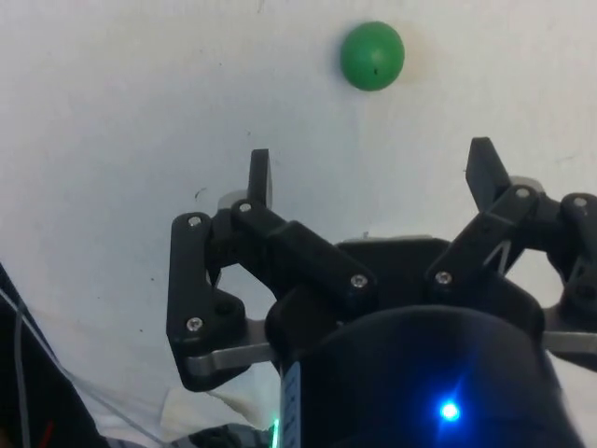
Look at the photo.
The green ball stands 0.042m high.
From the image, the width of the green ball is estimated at 0.042m.
